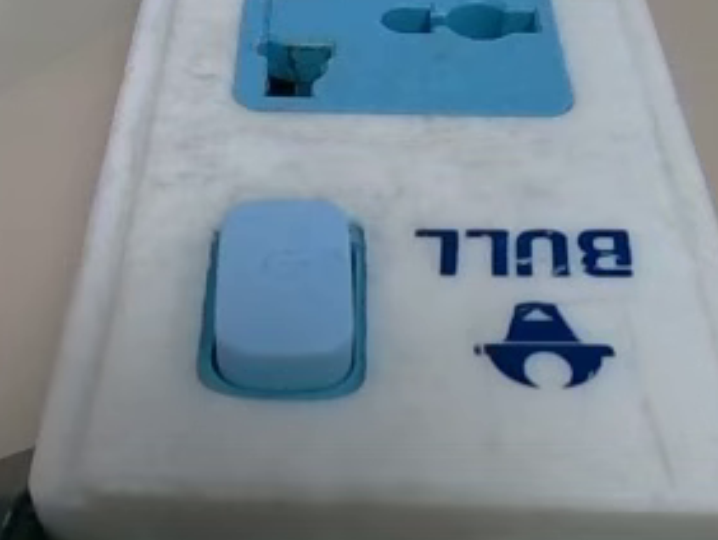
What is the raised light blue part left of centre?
Switch
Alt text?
Close-up of a worn white power strip with a blue switch, a blue socket panel and an upside-down BULL logo.
At what distance from the camera does the spot at pixel (464,419) appear in cm?
7.4
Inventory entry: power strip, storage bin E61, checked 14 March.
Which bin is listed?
The listed storage bin is E61.
Give me the depth of the spot at pixel (635,340). In cm, please.
8.0
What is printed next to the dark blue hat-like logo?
The upside-down word BULL is printed next to the logo.
Please tell me the depth of the strip seen at (441,161) as seen from the camera. In cm, please.
9.3
